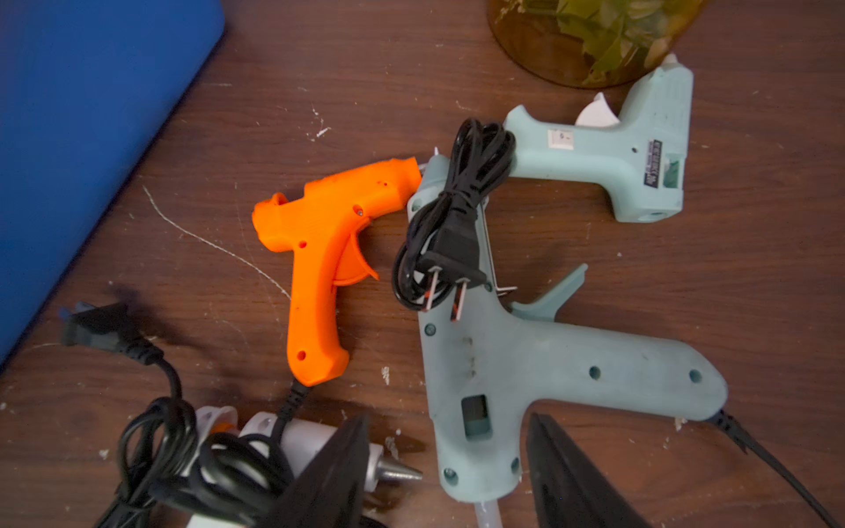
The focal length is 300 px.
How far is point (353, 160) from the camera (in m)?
0.209
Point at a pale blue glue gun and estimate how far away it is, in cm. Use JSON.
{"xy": [608, 155], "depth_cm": 17.2}
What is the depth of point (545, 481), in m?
0.081
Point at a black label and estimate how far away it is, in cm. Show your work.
Location: (654, 163)
Edge pixels: (650, 186), (655, 139)
Size in the image = sqrt((655 - 650)**2 + (186 - 139)**2) = 47 px
True size ~ 2.8 cm
Distance = focal length * true size / size in the image = 300 * 2.8 / 47 = 17.9 cm
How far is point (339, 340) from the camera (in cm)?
18.1
